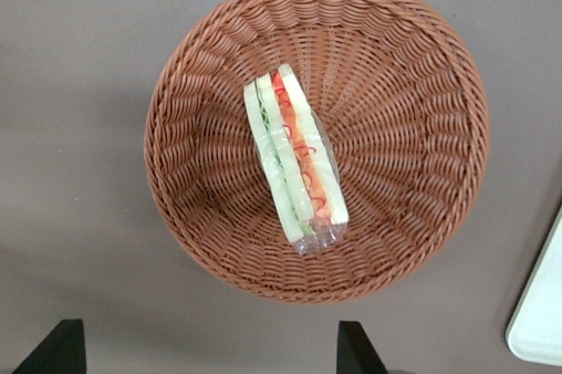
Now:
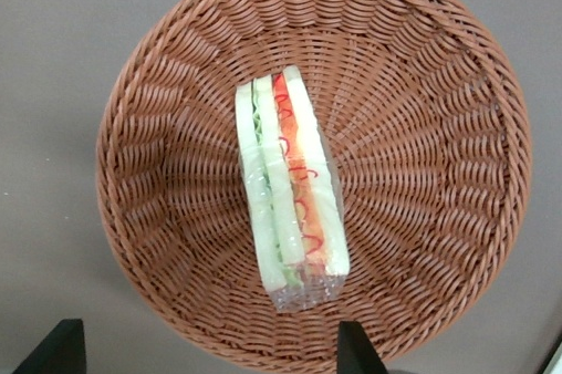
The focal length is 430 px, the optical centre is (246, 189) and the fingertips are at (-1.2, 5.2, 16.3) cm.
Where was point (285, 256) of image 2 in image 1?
[300, 216]
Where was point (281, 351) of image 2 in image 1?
[312, 286]
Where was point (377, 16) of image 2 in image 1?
[347, 11]
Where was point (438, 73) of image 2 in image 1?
[405, 48]
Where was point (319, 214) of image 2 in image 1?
[320, 180]
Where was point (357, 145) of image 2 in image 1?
[348, 116]
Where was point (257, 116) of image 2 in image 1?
[263, 110]
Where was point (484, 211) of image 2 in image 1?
[457, 153]
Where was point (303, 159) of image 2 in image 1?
[303, 140]
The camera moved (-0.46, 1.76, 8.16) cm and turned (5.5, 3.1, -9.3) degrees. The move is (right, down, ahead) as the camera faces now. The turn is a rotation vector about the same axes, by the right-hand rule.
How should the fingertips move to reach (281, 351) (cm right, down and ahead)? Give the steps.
Same point in image 1: (312, 286)
Lens distortion: small
Without the rotation = (312, 286) rotated by (-5.5, -3.1, 9.3) degrees = (270, 337)
Disparity in y = 337 - 351 = -14 px
Pixels from centre = 337 - 189 = 148 px
Depth = (focal length * move down - pixels from centre * move ahead) / disparity = (430 * 1.76 - 148 * 8.16) / (-14) = (756.8 - 1207.68) / (-14) = -450.88 / (-14) = 32.2 cm
Right of the camera = (x - centre x) * depth / focal length = (281 - 246) * 32.2 / 430 = 2.6 cm
Down from the camera = (y - centre y) * depth / focal length = (351 - 189) * 32.2 / 430 = 12.1 cm
From the fingertips = (right, down, depth) - fingertips = (2.6, 12.1, 32.2) - (-1.2, 5.2, 16.3) = (3.8, 6.9, 15.9) cm
Would closing now pinch that exact spot? no
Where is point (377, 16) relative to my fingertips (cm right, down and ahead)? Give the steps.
Same point in image 1: (347, 11)
Lens distortion: small
Without the rotation = (347, 11) rotated by (-5.5, -3.1, 9.3) degrees = (343, 75)
Disparity in y = 75 - 16 = 59 px
Pixels from centre = 75 - 189 = -114 px
Depth = (focal length * move down - pixels from centre * move ahead) / disparity = (430 * 1.76 - (-114) * 8.16) / 59 = (756.8 - (-930.24)) / 59 = 1687.04 / 59 = 28.6 cm
Right of the camera = (x - centre x) * depth / focal length = (377 - 246) * 28.6 / 430 = 8.7 cm
Down from the camera = (y - centre y) * depth / focal length = (16 - 189) * 28.6 / 430 = -11.5 cm
From the fingertips = (right, down, depth) - fingertips = (8.7, -11.5, 28.6) - (-1.2, 5.2, 16.3) = (9.9, -16.7, 12.3) cm
Would closing now pinch that exact spot? no
